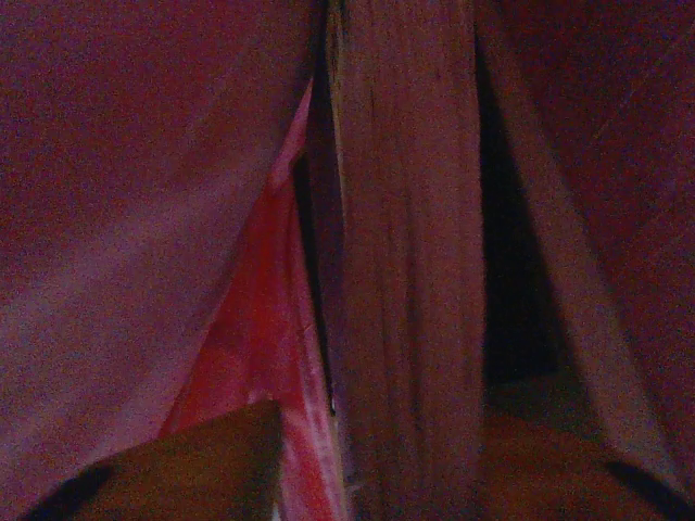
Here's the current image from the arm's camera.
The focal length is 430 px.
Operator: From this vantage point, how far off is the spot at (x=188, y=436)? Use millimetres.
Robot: It's roughly 74 millimeters from the lens.
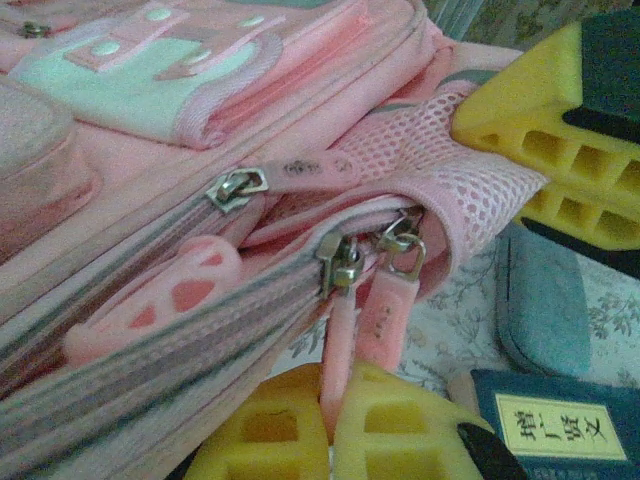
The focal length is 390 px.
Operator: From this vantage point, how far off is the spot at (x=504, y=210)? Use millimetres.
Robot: It's roughly 94 millimeters from the lens.
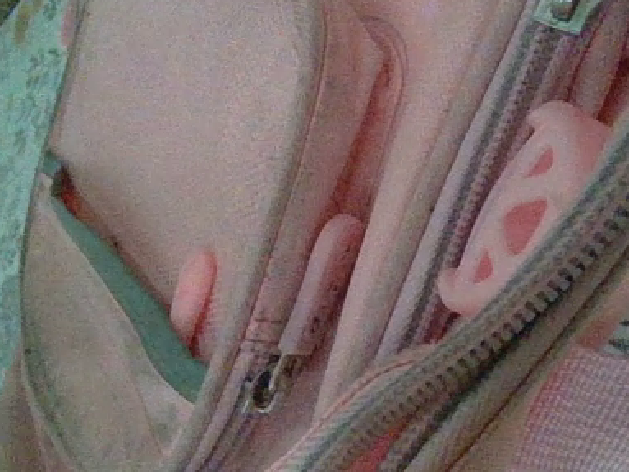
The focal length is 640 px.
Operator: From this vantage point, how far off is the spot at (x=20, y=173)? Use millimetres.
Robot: It's roughly 527 millimeters from the lens.
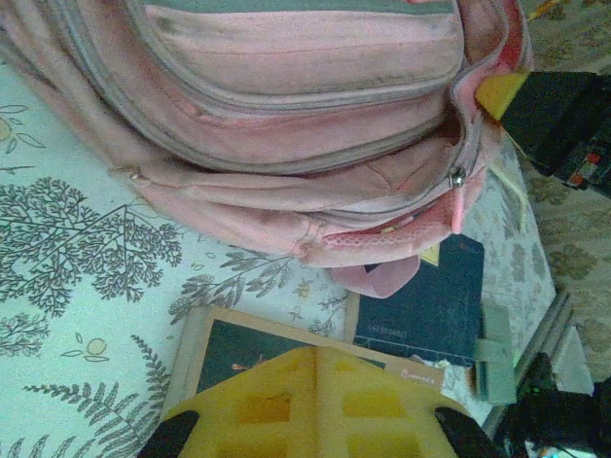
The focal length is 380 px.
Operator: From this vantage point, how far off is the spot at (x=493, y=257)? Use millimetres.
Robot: It's roughly 485 millimeters from the lens.
